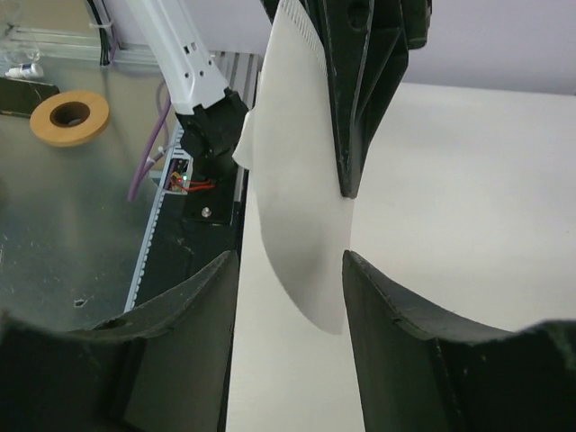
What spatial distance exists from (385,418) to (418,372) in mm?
31

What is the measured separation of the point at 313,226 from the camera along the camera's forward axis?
0.508ft

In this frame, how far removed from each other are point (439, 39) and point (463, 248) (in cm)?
43.6

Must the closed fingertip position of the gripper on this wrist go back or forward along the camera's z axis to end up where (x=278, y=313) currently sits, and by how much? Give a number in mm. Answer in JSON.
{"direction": "forward", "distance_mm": 314}

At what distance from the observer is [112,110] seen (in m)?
0.630

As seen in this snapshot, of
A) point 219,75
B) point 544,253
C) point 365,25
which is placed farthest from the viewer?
point 544,253

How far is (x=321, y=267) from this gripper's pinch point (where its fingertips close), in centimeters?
2.3

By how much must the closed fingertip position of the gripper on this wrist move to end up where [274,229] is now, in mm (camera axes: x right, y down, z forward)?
(-5, -13, -15)

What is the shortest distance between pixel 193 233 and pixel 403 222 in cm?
31.9

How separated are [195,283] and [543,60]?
35.18 inches

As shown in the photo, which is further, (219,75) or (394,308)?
(219,75)

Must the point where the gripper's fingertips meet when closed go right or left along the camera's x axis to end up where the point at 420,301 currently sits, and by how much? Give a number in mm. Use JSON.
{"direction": "right", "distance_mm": 34}

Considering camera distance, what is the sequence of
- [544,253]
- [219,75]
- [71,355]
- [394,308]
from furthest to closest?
[544,253] → [219,75] → [394,308] → [71,355]

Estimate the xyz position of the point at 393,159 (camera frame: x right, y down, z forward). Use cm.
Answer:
(17.8, -10.2, 61.5)

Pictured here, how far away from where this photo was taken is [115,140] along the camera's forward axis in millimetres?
592

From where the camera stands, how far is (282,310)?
0.466m

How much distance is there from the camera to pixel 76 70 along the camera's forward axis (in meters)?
0.678

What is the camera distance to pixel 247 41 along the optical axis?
725 millimetres

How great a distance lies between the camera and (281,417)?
40.1cm

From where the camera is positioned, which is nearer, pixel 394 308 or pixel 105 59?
pixel 394 308

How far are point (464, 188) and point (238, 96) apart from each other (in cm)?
40.2

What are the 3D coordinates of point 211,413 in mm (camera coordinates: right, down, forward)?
(-23, 54, 97)

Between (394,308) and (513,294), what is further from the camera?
(513,294)

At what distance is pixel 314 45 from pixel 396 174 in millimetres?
491

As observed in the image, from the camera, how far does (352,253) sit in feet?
0.449

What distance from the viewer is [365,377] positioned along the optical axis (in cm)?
10.1

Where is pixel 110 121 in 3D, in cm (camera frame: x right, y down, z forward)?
(-31.9, -16.9, 61.4)
